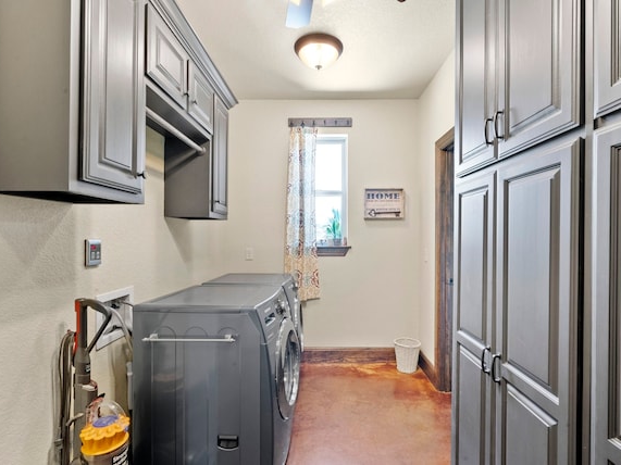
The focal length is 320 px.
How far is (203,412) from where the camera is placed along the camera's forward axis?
1537 mm

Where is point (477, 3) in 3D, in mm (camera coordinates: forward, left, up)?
(1217, -652, 889)

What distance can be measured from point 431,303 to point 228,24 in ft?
9.09

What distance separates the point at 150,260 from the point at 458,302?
175 cm

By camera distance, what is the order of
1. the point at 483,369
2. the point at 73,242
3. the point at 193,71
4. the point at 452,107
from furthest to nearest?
the point at 452,107, the point at 193,71, the point at 73,242, the point at 483,369

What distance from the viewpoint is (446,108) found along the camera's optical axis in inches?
101

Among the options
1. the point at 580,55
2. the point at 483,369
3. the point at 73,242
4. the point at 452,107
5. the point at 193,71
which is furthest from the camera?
the point at 452,107

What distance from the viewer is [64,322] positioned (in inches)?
53.7

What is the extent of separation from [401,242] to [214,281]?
190 cm

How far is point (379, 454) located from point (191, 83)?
8.11 feet

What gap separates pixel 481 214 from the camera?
119cm

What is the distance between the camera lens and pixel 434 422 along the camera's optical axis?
2.29 meters

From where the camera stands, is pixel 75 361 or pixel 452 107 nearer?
pixel 75 361

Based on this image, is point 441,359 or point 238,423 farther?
point 441,359

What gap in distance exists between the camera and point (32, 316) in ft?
3.98

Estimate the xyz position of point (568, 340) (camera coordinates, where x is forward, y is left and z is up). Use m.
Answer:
(0.77, -0.64, -0.27)

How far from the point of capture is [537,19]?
88cm

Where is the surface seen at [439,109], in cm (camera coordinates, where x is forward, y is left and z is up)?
(271, -112, 106)

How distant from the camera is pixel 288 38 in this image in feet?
7.64

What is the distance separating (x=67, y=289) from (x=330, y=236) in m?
2.38

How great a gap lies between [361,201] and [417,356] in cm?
165

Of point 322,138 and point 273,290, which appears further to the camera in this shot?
point 322,138

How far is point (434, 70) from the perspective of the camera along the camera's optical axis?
2.72 metres
